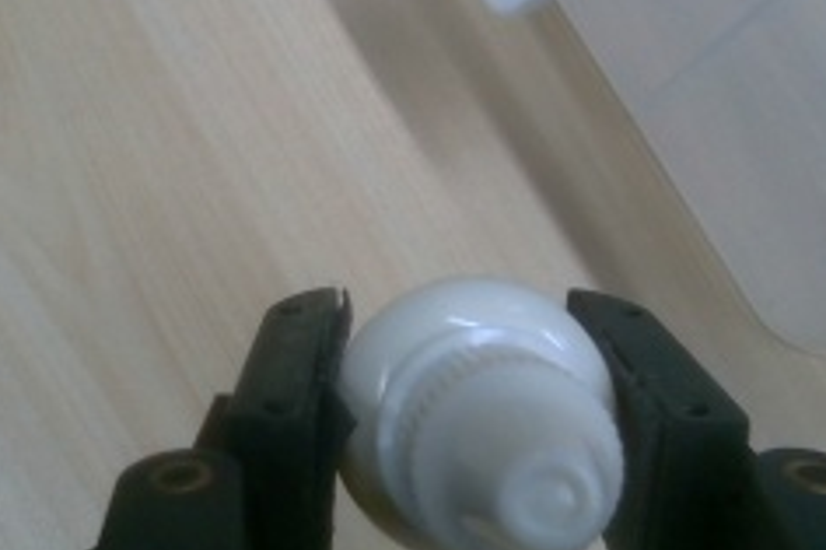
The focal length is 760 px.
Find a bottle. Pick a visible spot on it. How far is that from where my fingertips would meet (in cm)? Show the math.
Where the fingertips would meet: pixel (440, 341), depth ~ 11.2 cm
Bottle: pixel (481, 464), depth ~ 7.1 cm
Forward = object depth - fingertip depth = 7.1 - 11.2 = -4.1 cm
Right of the fingertips ~ 0.1 cm
Down from the fingertips ~ 0.9 cm
Straight-line distance = sqrt(forward**2 + right**2 + down**2) = sqrt((-4.1)**2 + 0.1**2 + 0.9**2) = 4.2 cm
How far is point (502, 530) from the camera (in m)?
0.070
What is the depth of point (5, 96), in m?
0.204
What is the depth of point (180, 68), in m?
0.208
